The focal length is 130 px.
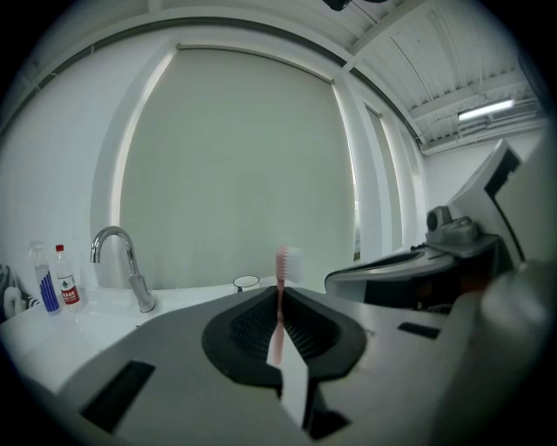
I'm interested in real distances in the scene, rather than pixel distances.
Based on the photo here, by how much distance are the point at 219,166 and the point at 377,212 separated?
112.8 cm

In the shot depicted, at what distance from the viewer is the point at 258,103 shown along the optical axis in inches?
26.61

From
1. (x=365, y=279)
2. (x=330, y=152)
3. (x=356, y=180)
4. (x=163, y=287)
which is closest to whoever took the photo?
(x=365, y=279)

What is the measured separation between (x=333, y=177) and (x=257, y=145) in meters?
0.604

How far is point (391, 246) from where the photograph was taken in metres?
0.921

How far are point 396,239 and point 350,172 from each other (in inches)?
45.30

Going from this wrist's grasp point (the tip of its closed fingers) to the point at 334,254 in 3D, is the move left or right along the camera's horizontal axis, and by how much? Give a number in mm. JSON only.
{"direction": "right", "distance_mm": 413}

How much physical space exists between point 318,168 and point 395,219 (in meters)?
1.324

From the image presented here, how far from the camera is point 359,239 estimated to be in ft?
3.535

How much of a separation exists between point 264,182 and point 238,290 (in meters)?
0.547

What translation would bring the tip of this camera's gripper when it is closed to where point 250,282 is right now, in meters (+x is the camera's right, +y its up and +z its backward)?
(-0.092, -0.124, -0.256)

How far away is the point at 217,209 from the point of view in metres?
0.589

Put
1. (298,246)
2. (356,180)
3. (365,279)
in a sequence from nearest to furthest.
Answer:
1. (365,279)
2. (298,246)
3. (356,180)

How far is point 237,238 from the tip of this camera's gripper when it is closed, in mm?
561

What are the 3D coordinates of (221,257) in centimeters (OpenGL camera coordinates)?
(-27.5, -16.6, -59.4)

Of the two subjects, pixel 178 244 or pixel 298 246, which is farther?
pixel 298 246

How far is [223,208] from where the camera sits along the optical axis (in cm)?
60.2

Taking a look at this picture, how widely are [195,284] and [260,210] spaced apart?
49.3 centimetres

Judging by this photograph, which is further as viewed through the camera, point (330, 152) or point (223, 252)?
point (330, 152)

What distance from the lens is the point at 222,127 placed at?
0.593 m

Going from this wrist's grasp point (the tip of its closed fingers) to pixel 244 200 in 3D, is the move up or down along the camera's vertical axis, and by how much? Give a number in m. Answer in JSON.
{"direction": "up", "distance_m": 0.166}

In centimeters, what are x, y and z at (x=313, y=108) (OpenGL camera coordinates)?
(29.4, 95.9, -87.2)

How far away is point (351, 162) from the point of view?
1.036m

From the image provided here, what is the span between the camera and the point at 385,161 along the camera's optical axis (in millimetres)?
1299

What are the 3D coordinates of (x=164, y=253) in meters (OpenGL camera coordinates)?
(-0.516, -0.141, -0.480)

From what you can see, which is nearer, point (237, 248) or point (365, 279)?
point (365, 279)

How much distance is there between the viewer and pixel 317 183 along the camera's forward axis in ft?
2.803
